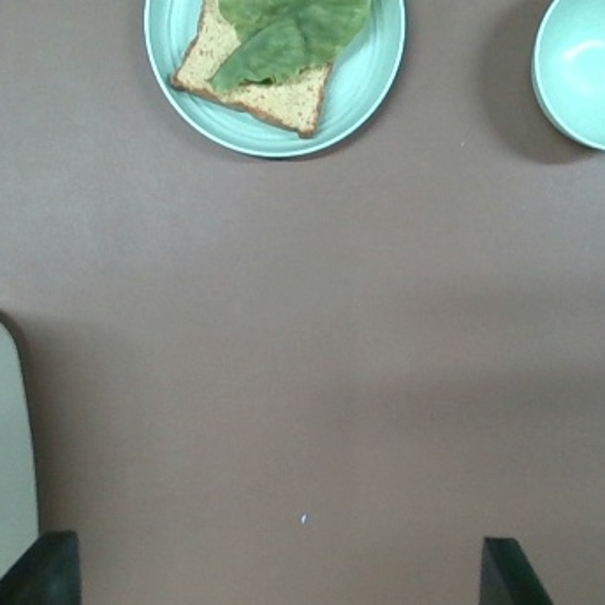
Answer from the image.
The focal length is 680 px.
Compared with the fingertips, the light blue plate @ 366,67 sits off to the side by 4.3 cm to the right.
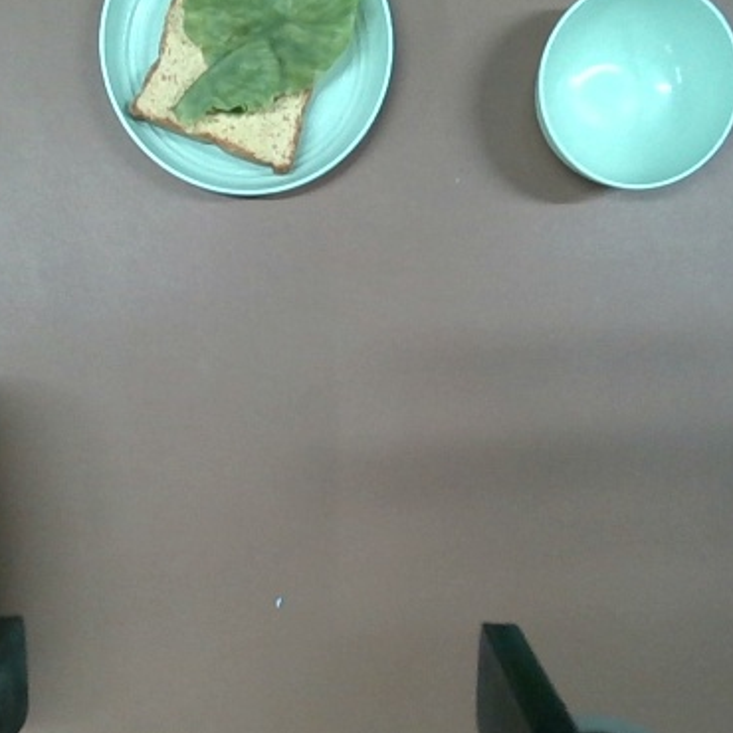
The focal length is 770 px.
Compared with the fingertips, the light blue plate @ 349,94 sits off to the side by 4.3 cm to the right.
